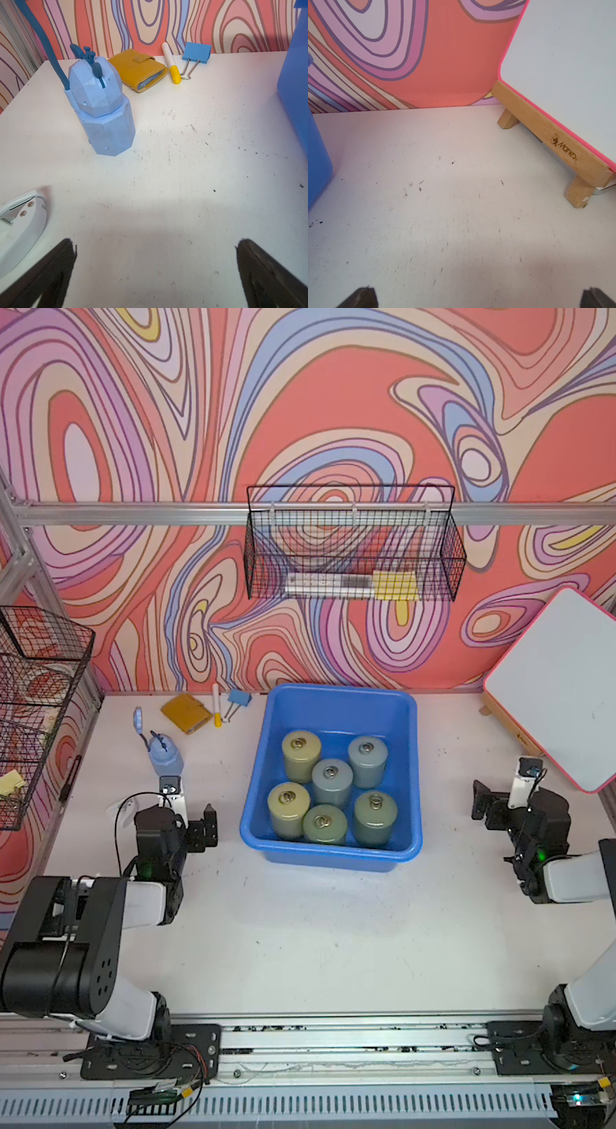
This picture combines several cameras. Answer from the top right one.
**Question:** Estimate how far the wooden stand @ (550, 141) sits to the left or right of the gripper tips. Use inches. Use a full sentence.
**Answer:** Centering the tool tip on the wooden stand @ (550, 141) calls for a sideways translation of 2.7 inches right.

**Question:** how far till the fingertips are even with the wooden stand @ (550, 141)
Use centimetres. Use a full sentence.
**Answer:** Depth-wise, along the approach, the wooden stand @ (550, 141) lies in front of the fingers by 15.2 centimetres.

